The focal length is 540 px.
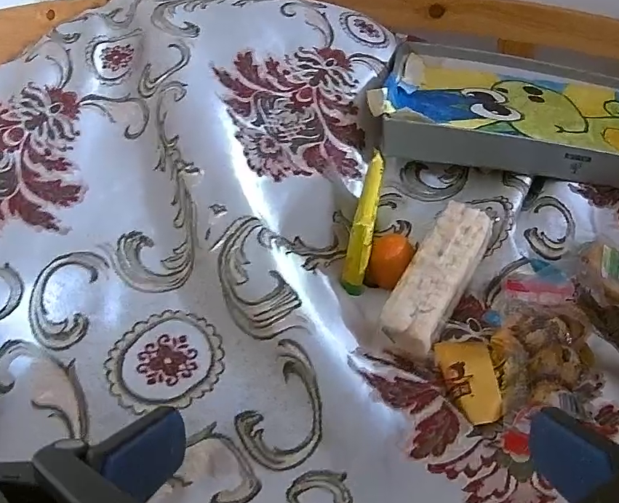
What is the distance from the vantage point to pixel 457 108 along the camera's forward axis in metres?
0.540

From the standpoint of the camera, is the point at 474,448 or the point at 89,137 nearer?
the point at 474,448

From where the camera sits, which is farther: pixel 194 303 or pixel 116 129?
pixel 116 129

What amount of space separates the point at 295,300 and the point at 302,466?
91 millimetres

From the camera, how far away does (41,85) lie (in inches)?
15.77

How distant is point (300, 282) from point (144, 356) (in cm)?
10.5

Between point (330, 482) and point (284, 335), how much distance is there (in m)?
0.081

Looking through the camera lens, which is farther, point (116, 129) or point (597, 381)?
point (116, 129)

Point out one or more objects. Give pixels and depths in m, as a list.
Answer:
- pale rice-cake bar (438, 278): 0.331 m
- grey tray (554, 154): 0.409 m
- wooden rail (500, 12): 0.605 m
- orange fruit (390, 260): 0.360 m
- yellow pack (365, 216): 0.348 m

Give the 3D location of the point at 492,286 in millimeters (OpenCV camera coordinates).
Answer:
(127, 24, 360)

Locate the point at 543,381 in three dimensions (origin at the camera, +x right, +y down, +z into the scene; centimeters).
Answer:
(12.4, 6.9, 26.2)

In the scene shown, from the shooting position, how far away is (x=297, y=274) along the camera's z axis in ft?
1.122

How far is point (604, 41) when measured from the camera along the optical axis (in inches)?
23.00

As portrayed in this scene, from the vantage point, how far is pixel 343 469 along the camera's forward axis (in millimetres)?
240

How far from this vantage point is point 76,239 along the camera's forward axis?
0.327 meters

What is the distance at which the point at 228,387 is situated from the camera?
0.280 metres

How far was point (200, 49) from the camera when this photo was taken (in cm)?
47.1

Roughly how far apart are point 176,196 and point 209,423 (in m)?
0.180
